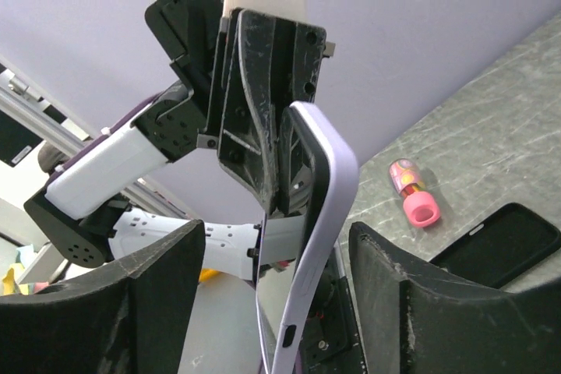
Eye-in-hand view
For the fingertips to be even with the black phone case seen at (538,253), the arm must advance 8.1 cm.
The arm's lateral step to align the jaws with the black phone case seen at (538,253) is 25.0 cm to the right.
